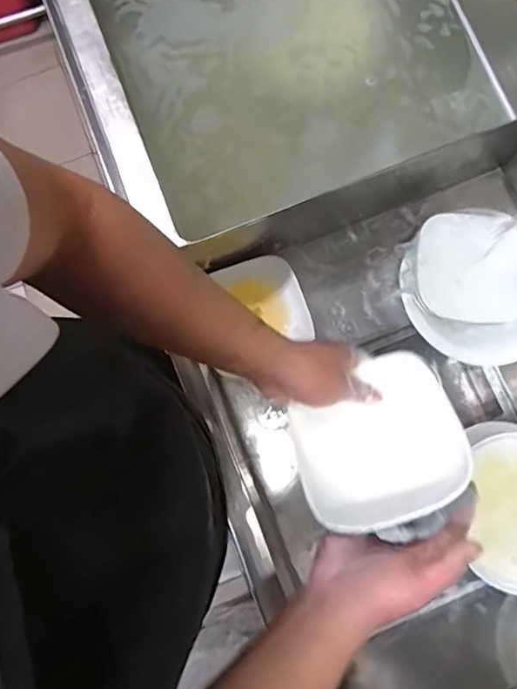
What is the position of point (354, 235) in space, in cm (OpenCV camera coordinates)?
(14.8, -17.0, 79.3)

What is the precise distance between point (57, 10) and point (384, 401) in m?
0.611

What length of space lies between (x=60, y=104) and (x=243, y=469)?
4.435 ft

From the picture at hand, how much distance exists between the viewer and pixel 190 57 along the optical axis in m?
0.719

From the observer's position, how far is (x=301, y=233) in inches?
29.28

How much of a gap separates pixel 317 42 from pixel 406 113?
0.169 meters

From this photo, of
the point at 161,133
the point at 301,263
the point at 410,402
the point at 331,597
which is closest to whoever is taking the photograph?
the point at 331,597

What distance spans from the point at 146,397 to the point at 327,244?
571 mm

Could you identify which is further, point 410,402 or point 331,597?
point 410,402

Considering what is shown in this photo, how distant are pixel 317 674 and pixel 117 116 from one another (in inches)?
23.03

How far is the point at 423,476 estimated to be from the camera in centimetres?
49.7

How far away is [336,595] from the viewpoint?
45.2cm

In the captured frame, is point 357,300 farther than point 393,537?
Yes

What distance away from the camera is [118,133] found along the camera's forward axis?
0.597 metres

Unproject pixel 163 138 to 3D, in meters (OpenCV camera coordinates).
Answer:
(-0.130, -0.281, 0.676)

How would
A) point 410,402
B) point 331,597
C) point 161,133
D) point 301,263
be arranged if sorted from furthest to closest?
point 301,263 → point 161,133 → point 410,402 → point 331,597

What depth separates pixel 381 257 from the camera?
80.0 cm

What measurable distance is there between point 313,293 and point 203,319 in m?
0.377

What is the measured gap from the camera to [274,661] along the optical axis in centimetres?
43.0

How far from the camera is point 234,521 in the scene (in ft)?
1.827

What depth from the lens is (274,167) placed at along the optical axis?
0.691 m

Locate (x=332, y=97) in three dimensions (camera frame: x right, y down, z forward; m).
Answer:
(0.105, -0.349, 0.703)

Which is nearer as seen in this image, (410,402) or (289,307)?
(410,402)
